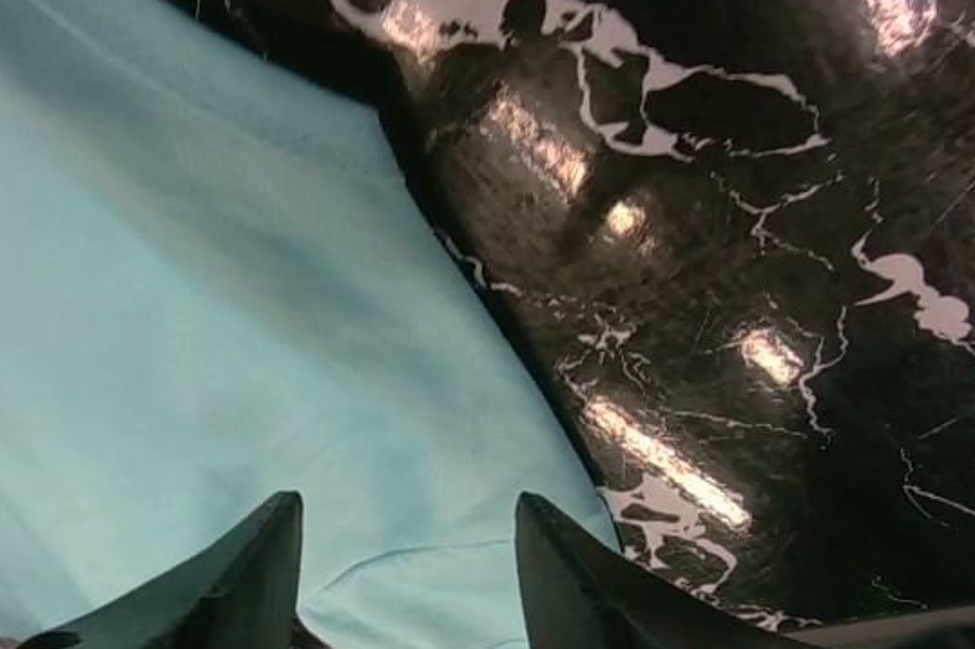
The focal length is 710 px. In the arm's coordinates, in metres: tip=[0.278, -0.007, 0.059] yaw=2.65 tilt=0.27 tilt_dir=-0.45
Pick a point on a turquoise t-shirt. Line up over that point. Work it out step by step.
Turquoise t-shirt: at (100, 301)
Going straight down, the gripper lands at: (453, 364)
Error right in the picture: about -0.102 m
Error up in the picture: about -0.004 m
Picture right, in the arm's axes = (cos(yaw), sin(yaw)) = (cos(2.65), sin(2.65)) = (-0.882, 0.472)
Picture up, in the arm's axes = (-sin(yaw), cos(yaw)) = (-0.472, -0.882)
Move = error right * picture right + error up * picture up = -0.102 * (-0.882, 0.472) + (-0.004) * (-0.472, -0.882) = (0.092, -0.045) m
New position = tip + move = (0.278, -0.007) + (0.092, -0.045) = (0.370, -0.052) m
Distance to move = sqrt(0.092^2 + (-0.045)^2) = 0.102 m
Lined up already (within 0.02 m)? 0.102 >= 0.02, so no
